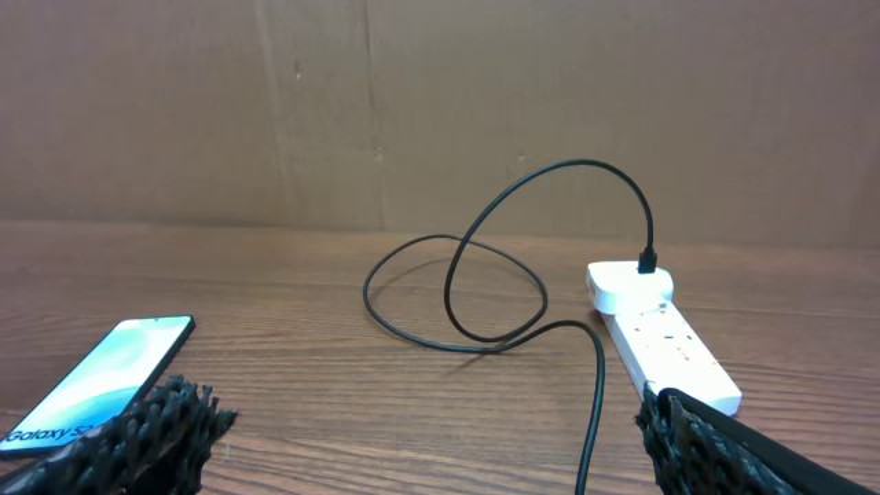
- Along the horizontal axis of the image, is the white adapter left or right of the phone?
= right
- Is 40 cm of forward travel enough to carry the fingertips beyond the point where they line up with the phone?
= yep
